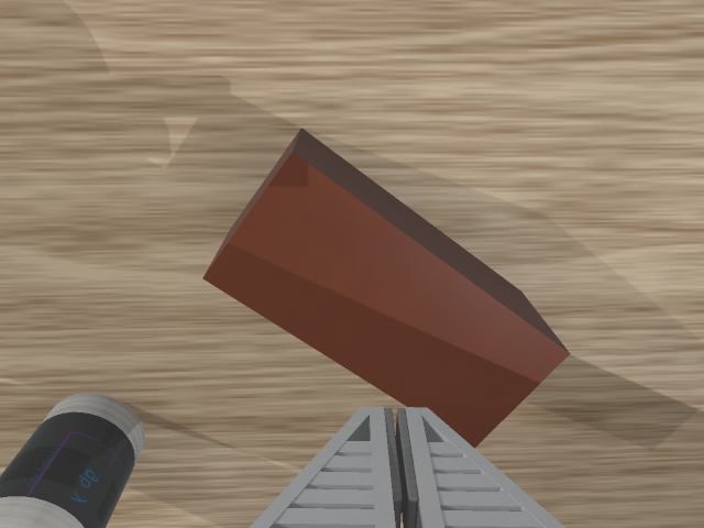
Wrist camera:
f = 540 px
The estimated depth of the spot at pixel (x=97, y=308) from the camera is 0.25 m.
The image puts the bottle near (x=73, y=465) at a depth of 0.22 m.
Of the spot at pixel (x=671, y=475) and the block near (x=384, y=293), the more remote from the camera is the spot at pixel (x=671, y=475).
Between the block near (x=384, y=293) and the bottle near (x=73, y=465), the distance is 0.15 m.
The difference in camera distance, the spot at pixel (x=598, y=140) minus the spot at pixel (x=279, y=231), is 0.05 m.
Of the spot at pixel (x=242, y=470) and the spot at pixel (x=29, y=76), the one farther from the camera is the spot at pixel (x=242, y=470).
The spot at pixel (x=275, y=334) has a depth from the camera of 0.25 m.
The vector from the spot at pixel (x=29, y=76) to the spot at pixel (x=275, y=334) has a length of 0.14 m.
